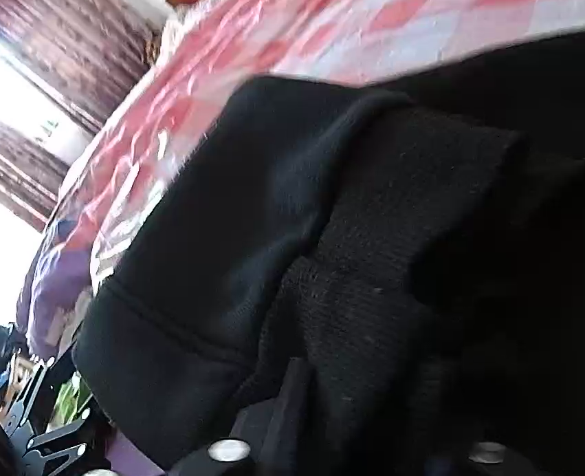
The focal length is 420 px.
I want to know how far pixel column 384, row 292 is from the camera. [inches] 4.3 inches
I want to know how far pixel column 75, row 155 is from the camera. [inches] 145.9 inches
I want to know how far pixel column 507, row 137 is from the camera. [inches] 4.4 inches
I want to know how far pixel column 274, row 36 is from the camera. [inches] 21.1 inches
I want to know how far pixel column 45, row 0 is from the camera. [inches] 122.9 inches
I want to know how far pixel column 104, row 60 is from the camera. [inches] 143.3 inches
